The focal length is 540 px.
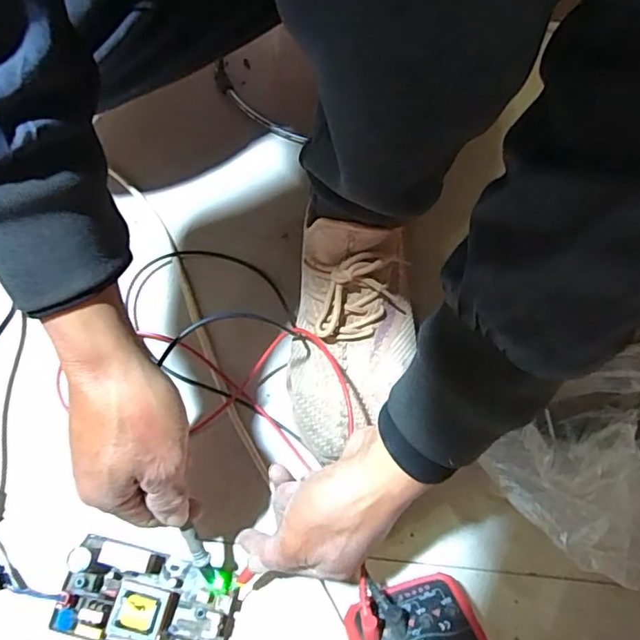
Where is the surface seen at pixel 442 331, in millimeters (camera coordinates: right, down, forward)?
(62, 6, 275)

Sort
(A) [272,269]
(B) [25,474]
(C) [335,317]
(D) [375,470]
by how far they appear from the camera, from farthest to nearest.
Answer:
(A) [272,269], (B) [25,474], (C) [335,317], (D) [375,470]

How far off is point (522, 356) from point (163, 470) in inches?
8.02

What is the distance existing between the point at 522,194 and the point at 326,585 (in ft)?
1.06

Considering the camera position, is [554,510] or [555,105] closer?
[555,105]

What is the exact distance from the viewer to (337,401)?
0.42 m

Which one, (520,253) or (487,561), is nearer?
(520,253)

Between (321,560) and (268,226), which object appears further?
(268,226)

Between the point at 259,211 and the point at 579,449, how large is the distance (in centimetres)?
37.8

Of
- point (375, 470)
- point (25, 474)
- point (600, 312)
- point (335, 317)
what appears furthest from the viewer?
point (25, 474)

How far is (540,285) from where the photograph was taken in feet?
0.71

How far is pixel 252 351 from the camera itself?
0.49 metres

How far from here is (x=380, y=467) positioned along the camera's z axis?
0.30m

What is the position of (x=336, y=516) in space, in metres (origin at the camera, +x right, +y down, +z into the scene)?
(0.009, 0.113, 0.307)

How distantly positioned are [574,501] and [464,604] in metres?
0.11

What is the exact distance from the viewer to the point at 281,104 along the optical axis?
69.5 centimetres

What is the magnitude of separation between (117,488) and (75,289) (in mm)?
115

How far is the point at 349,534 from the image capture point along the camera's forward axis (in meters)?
0.31

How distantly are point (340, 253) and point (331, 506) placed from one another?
0.19 meters

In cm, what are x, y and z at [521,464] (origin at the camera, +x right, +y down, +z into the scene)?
(12.8, 9.3, 34.2)

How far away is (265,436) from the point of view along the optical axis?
457 mm

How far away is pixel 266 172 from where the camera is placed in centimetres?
58.9

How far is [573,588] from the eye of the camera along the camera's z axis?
41.0 cm
